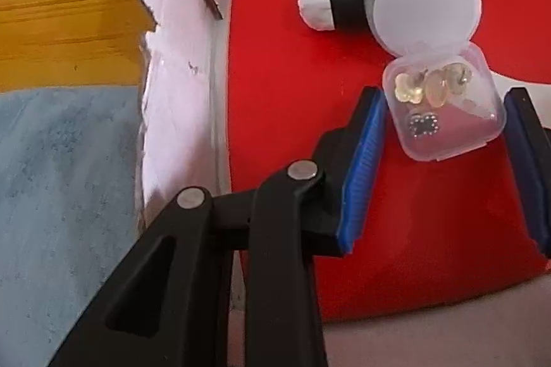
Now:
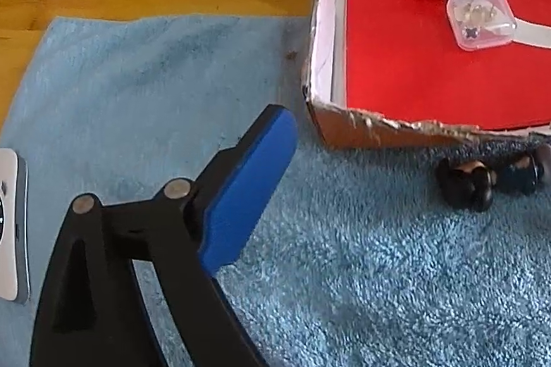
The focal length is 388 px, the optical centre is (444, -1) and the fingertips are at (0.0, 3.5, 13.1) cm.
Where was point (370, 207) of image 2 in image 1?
out of view
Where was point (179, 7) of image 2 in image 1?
[45, 71]
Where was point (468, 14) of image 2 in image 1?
[420, 87]
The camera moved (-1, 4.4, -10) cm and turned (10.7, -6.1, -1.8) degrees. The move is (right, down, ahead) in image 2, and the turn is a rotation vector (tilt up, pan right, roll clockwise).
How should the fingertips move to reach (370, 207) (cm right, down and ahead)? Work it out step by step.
In image 1: out of view, so can't triangulate
Estimated depth ≈ 14.9 cm
Right of the camera ≈ -3.2 cm
Down from the camera ≈ 9.1 cm
From the fingertips = (right, down, depth) - fingertips = (-3.2, 9.1, 14.9) - (0.0, 3.5, 13.1) = (-3.2, 5.6, 1.8) cm
Between the fingers? no
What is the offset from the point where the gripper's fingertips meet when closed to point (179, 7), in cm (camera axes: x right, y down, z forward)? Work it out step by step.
In image 1: (45, 71)
Lens distortion: too large to triangulate
Estimated depth ≈ 22.1 cm
Right of the camera ≈ -18.2 cm
Down from the camera ≈ 0.6 cm
From the fingertips = (right, down, depth) - fingertips = (-18.2, 0.6, 22.1) - (0.0, 3.5, 13.1) = (-18.2, -2.9, 9.0) cm
Between the fingers? no
